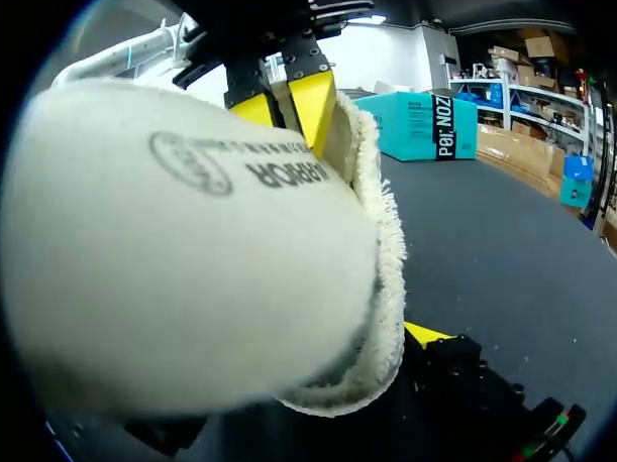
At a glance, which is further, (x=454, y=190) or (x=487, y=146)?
(x=487, y=146)

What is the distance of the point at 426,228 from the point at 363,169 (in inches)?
5.19

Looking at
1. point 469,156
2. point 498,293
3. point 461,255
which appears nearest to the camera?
point 498,293

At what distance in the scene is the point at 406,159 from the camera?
37.6cm

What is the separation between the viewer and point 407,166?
1.162 ft

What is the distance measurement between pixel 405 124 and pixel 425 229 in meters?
0.265

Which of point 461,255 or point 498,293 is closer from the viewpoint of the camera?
point 498,293

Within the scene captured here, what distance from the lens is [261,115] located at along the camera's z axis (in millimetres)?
87

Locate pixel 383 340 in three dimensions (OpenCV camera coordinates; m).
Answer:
(0.023, 0.034, 0.057)

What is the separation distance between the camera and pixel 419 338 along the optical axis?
2.91 inches

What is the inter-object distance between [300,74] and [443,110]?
40.1 centimetres

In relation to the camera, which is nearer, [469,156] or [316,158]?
[316,158]

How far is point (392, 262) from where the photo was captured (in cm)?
7.6

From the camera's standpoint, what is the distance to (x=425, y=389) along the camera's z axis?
0.055m

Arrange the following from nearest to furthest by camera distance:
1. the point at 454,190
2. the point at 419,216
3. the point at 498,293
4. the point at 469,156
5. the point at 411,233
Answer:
the point at 498,293 < the point at 411,233 < the point at 419,216 < the point at 454,190 < the point at 469,156

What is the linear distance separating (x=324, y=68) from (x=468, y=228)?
0.633 feet

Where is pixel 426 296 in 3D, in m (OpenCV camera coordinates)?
(0.078, 0.042, 0.120)

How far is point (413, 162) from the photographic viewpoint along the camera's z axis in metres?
0.377

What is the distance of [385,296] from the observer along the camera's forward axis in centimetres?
6.9

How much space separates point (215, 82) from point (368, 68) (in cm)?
240.3

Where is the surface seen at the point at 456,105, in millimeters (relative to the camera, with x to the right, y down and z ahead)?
(305, -276, 309)

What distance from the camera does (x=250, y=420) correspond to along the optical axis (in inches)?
2.84
